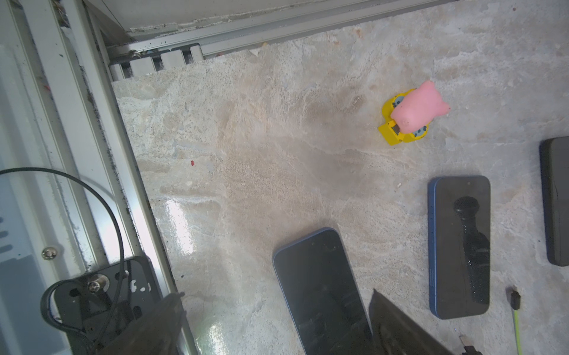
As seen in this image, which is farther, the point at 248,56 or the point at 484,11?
the point at 484,11

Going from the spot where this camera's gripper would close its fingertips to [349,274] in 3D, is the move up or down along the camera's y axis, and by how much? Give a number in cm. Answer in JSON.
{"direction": "down", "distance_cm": 3.1}

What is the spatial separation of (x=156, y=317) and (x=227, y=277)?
11.8cm

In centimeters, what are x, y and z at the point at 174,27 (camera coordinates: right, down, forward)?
(-10.4, -14.7, 19.9)

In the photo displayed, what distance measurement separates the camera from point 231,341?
7.35 inches

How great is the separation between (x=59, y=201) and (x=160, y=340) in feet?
0.566

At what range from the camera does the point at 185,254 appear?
18.2 cm

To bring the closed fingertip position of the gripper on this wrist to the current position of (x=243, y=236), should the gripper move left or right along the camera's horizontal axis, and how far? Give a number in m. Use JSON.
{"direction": "left", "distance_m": 0.034}

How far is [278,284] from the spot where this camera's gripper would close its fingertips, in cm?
10.7

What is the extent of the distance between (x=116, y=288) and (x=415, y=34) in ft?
1.221

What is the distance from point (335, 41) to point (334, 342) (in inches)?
11.25

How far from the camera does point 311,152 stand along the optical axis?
0.657 ft

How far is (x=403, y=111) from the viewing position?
18.1 centimetres

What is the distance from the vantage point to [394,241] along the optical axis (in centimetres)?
21.1

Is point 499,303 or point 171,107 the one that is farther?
point 499,303

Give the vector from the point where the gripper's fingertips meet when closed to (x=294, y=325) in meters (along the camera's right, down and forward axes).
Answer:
(0.016, 0.080, 0.100)

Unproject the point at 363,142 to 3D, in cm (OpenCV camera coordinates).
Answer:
(8.9, -4.1, 20.8)

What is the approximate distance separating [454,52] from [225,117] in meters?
0.264

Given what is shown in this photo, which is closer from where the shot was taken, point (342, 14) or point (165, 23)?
point (165, 23)

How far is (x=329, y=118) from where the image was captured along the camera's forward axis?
0.667ft

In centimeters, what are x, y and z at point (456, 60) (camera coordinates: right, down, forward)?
(20.2, -13.1, 22.4)

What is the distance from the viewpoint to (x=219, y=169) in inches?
7.39

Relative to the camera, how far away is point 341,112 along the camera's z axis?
0.205m

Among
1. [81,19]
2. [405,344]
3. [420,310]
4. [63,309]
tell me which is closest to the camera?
[405,344]

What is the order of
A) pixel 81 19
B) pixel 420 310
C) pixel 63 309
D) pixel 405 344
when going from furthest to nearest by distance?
pixel 420 310, pixel 81 19, pixel 63 309, pixel 405 344

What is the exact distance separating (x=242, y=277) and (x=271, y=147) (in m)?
0.120

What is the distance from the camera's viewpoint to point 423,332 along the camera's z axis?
0.067 metres
